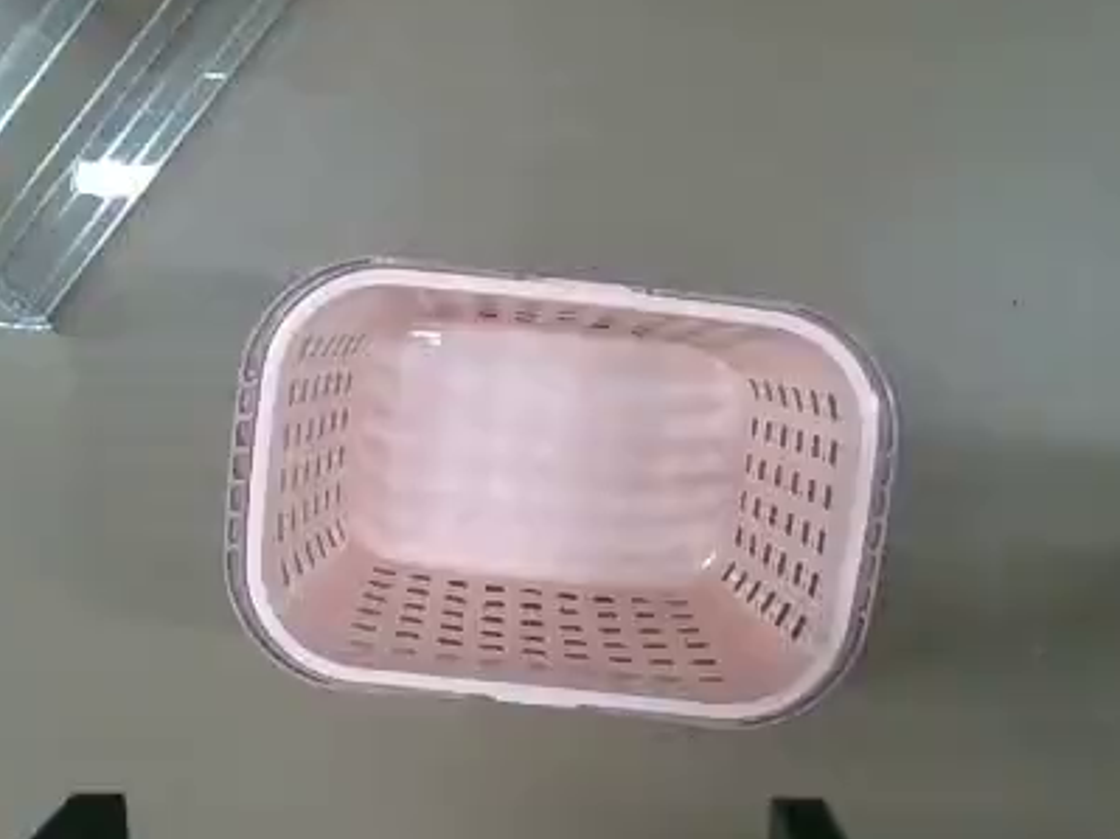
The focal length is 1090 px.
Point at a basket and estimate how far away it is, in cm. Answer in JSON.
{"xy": [565, 296], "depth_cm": 49.2}
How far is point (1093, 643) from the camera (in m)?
0.695
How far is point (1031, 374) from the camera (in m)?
0.672
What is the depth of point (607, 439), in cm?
66.4
